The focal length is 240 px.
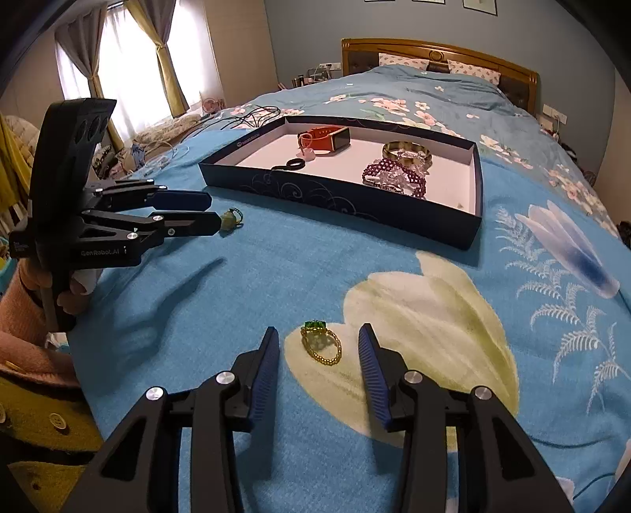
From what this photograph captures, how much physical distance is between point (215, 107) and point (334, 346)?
2.770 m

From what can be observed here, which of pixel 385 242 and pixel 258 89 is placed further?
pixel 258 89

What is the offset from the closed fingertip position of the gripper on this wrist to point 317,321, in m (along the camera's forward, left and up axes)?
(0.000, 0.001, 0.011)

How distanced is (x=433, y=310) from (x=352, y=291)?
5.1cm

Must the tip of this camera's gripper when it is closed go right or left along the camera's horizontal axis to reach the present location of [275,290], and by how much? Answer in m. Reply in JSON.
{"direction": "left", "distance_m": 0.028}

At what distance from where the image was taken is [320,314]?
0.461 ft

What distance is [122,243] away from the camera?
0.336ft

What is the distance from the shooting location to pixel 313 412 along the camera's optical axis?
10.4 cm

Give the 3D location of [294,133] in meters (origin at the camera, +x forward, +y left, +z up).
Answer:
(0.349, 0.037, 0.228)

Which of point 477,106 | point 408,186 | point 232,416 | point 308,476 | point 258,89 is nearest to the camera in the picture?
point 232,416

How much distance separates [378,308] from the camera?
0.452ft

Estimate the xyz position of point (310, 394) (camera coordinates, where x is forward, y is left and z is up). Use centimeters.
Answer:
(11.1, 0.3, -6.1)

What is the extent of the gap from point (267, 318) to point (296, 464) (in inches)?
3.37

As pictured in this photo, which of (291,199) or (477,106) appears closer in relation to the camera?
(291,199)

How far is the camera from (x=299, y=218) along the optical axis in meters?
0.200

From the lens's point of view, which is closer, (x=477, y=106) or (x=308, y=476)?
(x=308, y=476)

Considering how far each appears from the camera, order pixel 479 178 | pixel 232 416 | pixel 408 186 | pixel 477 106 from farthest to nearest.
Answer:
pixel 477 106 → pixel 408 186 → pixel 479 178 → pixel 232 416

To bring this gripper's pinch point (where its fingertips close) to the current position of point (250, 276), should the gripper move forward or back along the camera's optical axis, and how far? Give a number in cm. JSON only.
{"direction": "forward", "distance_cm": 3.7}

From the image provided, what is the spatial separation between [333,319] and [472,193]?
183 mm

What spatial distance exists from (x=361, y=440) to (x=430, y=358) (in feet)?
0.180

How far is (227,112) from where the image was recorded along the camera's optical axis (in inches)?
37.64

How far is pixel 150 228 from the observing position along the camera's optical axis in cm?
12.8

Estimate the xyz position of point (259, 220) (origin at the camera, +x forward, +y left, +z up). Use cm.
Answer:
(20.5, 5.0, 4.6)

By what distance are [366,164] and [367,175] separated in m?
0.038

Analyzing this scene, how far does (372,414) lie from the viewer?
10.0cm

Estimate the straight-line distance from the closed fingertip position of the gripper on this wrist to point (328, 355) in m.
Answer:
0.011

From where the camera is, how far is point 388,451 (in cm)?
8.6
